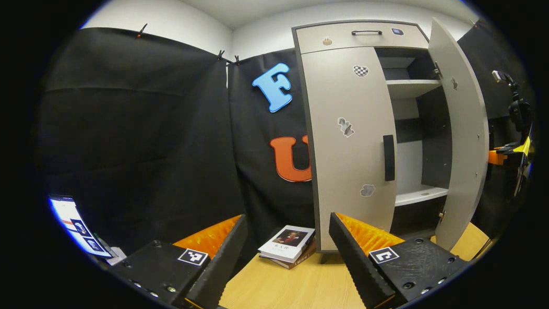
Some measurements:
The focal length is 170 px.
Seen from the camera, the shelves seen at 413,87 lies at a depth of 36.8 cm.
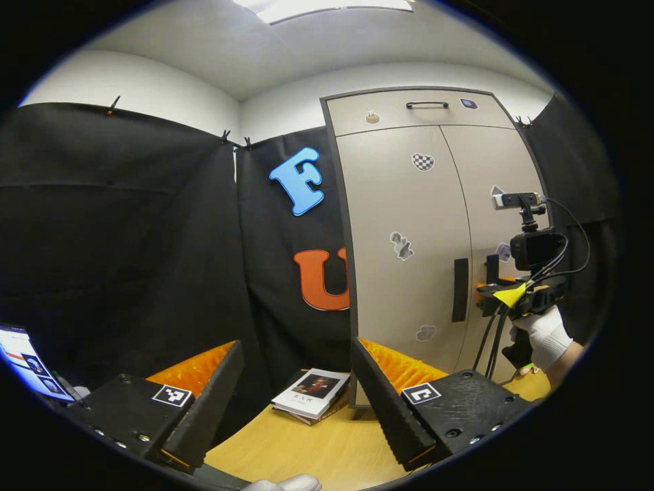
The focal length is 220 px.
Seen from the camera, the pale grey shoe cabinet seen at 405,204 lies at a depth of 40.4 cm.
